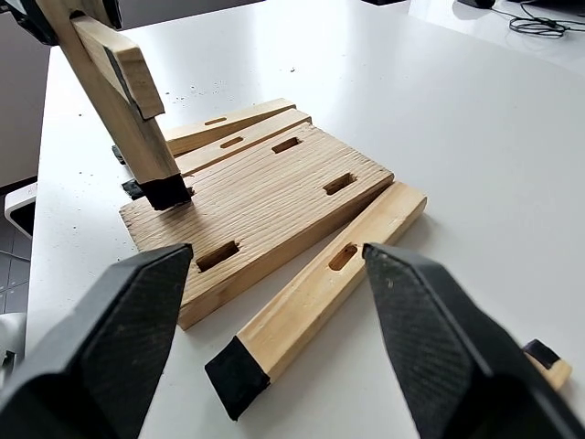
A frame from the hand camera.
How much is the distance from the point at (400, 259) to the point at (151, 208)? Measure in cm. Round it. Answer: roughly 22 centimeters
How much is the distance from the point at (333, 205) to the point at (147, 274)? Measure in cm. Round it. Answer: roughly 17 centimeters
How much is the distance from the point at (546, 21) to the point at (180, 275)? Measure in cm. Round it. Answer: roughly 86 centimeters
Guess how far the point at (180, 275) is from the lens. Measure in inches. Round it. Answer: Roughly 4 inches from the viewpoint.
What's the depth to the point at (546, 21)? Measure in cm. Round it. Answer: About 55 centimeters.
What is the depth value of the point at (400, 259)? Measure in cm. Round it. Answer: Around 8 centimeters.
